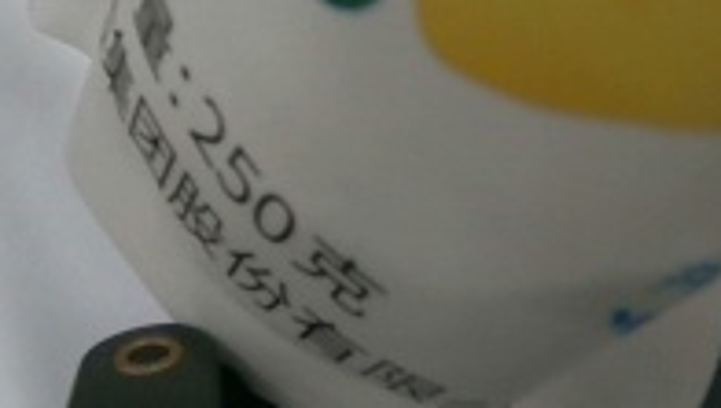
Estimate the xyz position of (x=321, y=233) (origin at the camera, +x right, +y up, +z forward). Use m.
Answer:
(-0.003, -0.002, 0.061)

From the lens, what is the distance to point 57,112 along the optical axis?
0.664ft

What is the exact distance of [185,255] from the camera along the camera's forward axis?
0.074 metres

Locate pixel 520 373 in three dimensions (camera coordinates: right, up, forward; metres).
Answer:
(0.013, -0.014, 0.066)

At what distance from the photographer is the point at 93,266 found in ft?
0.562

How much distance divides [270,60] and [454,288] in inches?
0.83

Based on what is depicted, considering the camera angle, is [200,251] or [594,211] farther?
[200,251]

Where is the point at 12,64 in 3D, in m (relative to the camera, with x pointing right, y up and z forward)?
(-0.091, 0.037, 0.216)

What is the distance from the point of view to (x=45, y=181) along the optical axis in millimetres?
187

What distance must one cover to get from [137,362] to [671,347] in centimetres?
5.0

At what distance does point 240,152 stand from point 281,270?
0.010m

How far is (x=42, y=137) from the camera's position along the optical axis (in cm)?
19.7

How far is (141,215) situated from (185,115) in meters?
0.015

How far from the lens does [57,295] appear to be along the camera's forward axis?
0.549 feet

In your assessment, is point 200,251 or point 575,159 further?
point 200,251

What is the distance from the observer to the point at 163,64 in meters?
0.066

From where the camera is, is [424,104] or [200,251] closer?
[424,104]

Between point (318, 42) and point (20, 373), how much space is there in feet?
0.420

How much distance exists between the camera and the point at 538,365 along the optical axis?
65 millimetres

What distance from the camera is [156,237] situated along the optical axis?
0.076 meters
